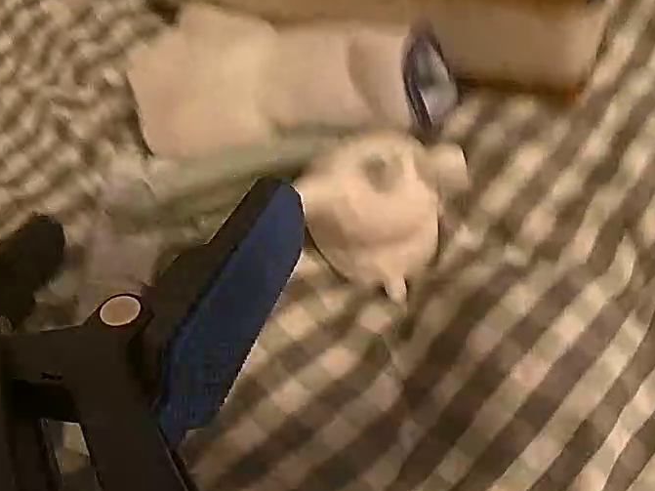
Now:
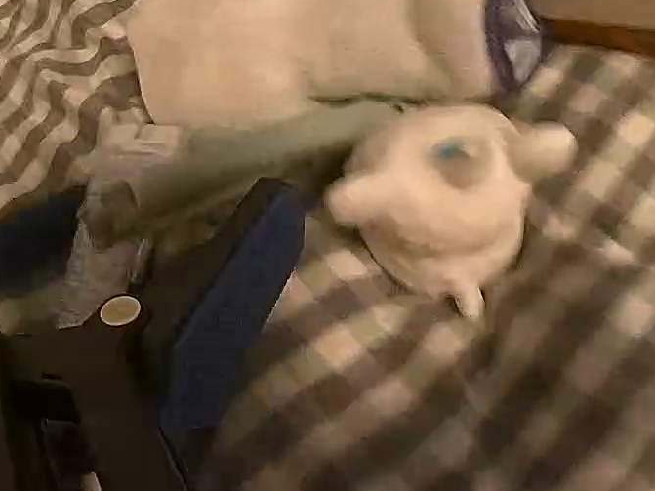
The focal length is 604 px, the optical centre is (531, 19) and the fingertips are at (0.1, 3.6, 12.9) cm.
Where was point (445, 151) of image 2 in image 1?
[371, 164]
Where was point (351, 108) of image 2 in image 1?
[305, 138]
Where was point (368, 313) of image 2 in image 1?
[317, 297]
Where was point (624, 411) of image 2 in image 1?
[511, 372]
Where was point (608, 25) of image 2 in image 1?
[510, 76]
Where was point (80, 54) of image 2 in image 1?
[82, 93]
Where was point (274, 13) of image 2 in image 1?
[246, 64]
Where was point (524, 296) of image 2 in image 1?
[438, 285]
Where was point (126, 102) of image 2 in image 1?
[121, 134]
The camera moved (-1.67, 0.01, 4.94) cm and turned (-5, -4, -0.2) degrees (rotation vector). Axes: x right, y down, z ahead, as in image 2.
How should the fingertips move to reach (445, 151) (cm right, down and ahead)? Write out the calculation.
Same point in image 1: (371, 164)
Lens distortion: too large to triangulate
Depth ≈ 12.1 cm
Right of the camera = (x − centre x) × depth / focal length = (445 − 531) × 12.1 / 604 = -1.7 cm
Down from the camera = (y − centre y) × depth / focal length = (151 − 19) × 12.1 / 604 = 2.6 cm
Offset = (right, down, depth) − fingertips = (-1.7, 2.6, 12.1) − (0.1, 3.6, 12.9) = (-1.8, -1.0, -0.8) cm
If I closed now, would that point be between the fingertips? maybe
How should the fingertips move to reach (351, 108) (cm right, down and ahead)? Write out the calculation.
Same point in image 1: (305, 138)
Lens distortion: too large to triangulate
Depth ≈ 15.5 cm
Right of the camera ≈ -4.8 cm
Down from the camera ≈ 2.4 cm
Offset = (right, down, depth) − fingertips = (-4.8, 2.4, 15.5) − (0.1, 3.6, 12.9) = (-4.9, -1.2, 2.6) cm
If I closed now, would that point be between the fingertips? no
